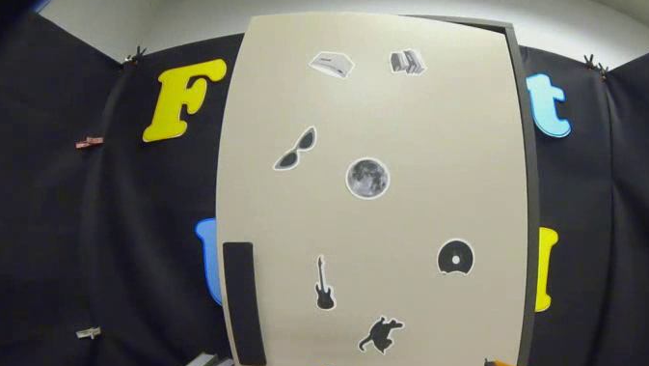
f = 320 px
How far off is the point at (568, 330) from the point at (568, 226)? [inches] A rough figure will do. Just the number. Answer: 17
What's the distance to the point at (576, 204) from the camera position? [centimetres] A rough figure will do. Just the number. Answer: 79
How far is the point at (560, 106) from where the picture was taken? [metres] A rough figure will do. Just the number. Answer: 0.84
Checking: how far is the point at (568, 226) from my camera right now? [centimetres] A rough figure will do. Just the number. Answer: 78
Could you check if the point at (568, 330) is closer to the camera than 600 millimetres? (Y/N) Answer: N
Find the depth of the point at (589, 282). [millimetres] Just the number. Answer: 732
